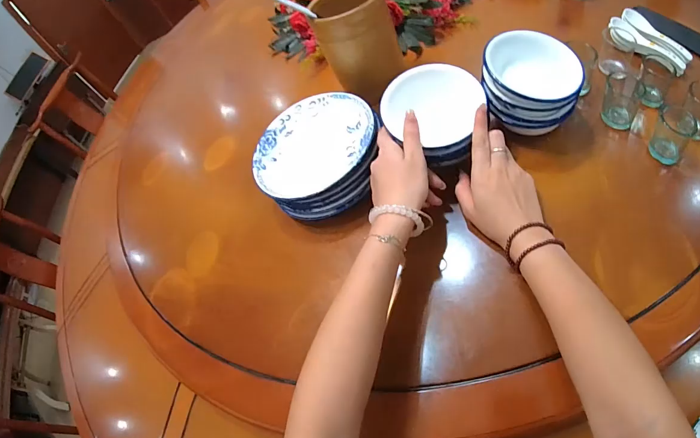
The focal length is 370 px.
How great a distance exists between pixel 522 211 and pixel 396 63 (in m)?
0.263

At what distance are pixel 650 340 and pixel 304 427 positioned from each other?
0.332 meters

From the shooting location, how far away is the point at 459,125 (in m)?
0.367

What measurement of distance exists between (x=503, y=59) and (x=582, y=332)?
0.291 metres

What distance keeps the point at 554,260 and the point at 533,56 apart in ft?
0.755

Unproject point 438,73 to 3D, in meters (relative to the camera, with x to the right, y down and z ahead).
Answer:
(0.092, -0.168, 0.389)

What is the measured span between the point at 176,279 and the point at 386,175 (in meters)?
0.370

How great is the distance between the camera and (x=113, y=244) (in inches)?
25.98

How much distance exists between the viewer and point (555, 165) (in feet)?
1.260

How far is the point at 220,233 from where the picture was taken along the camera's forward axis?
537 mm

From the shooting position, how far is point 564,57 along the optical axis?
335 mm

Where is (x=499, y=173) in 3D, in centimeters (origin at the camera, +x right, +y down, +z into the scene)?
(14.4, -4.8, 34.0)

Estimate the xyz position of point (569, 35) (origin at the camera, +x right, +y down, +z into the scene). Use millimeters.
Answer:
(344, -330, 491)

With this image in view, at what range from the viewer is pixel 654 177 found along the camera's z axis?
1.067 ft

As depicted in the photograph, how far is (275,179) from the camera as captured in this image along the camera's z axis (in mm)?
442

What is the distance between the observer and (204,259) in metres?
0.517

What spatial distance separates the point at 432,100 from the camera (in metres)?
0.382
